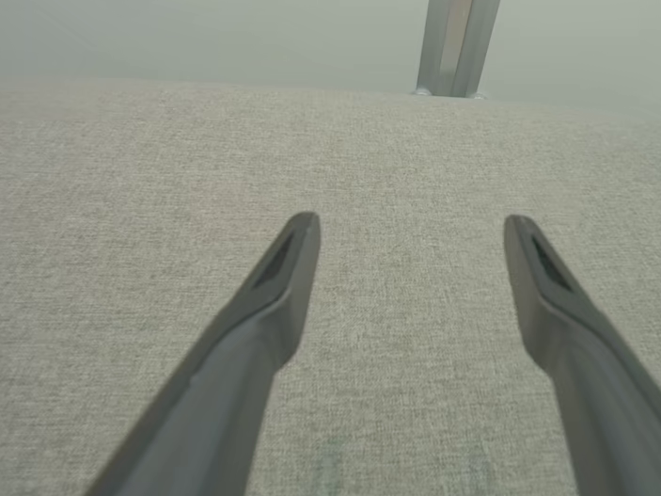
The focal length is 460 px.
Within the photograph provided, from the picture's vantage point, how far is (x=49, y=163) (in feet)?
0.885

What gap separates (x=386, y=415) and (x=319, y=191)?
0.420 ft

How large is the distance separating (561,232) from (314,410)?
0.524 feet

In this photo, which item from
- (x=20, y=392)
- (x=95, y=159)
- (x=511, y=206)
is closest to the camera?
(x=20, y=392)

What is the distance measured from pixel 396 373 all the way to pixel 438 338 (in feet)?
0.079

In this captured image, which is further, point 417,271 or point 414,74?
point 414,74

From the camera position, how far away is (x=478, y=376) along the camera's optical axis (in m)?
0.177

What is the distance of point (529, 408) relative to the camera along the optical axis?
0.168m

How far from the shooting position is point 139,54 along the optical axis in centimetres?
62.5

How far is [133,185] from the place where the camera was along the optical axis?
10.05 inches

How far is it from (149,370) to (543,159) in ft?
0.849

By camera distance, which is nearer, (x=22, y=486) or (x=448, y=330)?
(x=22, y=486)

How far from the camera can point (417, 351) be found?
0.607 ft

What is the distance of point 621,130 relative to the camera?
34.1 cm

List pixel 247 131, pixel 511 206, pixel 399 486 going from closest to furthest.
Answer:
pixel 399 486
pixel 511 206
pixel 247 131

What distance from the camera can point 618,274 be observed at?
215 mm

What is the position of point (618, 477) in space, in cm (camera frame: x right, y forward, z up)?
(3.5, 5.3, -2.8)

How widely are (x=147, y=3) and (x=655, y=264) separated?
62.5 cm

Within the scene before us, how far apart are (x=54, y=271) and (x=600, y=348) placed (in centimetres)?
21.6

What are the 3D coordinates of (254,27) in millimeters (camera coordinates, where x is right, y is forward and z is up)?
(-101, 602, 293)

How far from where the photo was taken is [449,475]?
0.508 ft

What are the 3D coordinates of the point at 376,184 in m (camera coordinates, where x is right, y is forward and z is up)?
(0.027, 0.261, 0.037)

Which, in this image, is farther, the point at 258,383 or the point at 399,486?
the point at 399,486
